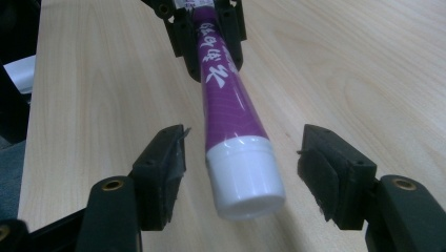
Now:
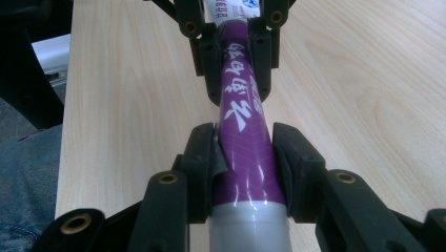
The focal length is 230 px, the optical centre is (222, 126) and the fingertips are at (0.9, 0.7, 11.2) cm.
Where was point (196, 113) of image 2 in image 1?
[165, 109]
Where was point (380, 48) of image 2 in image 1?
[346, 31]
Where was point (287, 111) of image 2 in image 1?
[258, 99]
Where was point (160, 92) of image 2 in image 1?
[128, 92]
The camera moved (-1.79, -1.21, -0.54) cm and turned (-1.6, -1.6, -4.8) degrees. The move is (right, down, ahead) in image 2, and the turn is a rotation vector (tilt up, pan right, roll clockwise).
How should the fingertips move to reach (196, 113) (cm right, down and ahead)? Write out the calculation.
Match in image 1: (165, 109)
Lens distortion: small
Without the rotation = (165, 109) rotated by (1.6, 1.6, 4.8) degrees = (173, 98)
Parallax in x = 173 - 196 = -23 px
Pixels from centre = 173 - 222 = -49 px
Depth = (focal length * move right - pixels from centre * move ahead) / parallax = (230 * (-1.79) - (-49) * (-0.54)) / (-23) = (-411.7 - 26.46) / (-23) = -438.16 / (-23) = 19.1 cm
Right of the camera = (x - centre x) * depth / focal length = (196 - 222) * 19.1 / 230 = -2.2 cm
Down from the camera = (y - centre y) * depth / focal length = (113 - 126) * 19.1 / 230 = -1.1 cm
Offset = (right, down, depth) - fingertips = (-2.2, -1.1, 19.1) - (0.9, 0.7, 11.2) = (-3.1, -1.8, 7.9) cm
Would the fingertips close on that exact spot? no
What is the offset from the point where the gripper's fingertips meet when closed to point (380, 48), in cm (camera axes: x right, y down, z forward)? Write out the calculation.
Match in image 1: (346, 31)
Lens distortion: small
Without the rotation = (346, 31) rotated by (1.6, 1.6, 4.8) degrees = (364, 33)
Parallax in x = 364 - 380 = -16 px
Pixels from centre = 364 - 222 = 142 px
Depth = (focal length * move right - pixels from centre * move ahead) / parallax = (230 * (-1.79) - 142 * (-0.54)) / (-16) = (-411.7 - (-76.68)) / (-16) = -335.02 / (-16) = 20.9 cm
Right of the camera = (x - centre x) * depth / focal length = (380 - 222) * 20.9 / 230 = 14.4 cm
Down from the camera = (y - centre y) * depth / focal length = (48 - 126) * 20.9 / 230 = -7.1 cm
Offset = (right, down, depth) - fingertips = (14.4, -7.1, 20.9) - (0.9, 0.7, 11.2) = (13.5, -7.8, 9.7) cm
Would the fingertips close on that exact spot? no
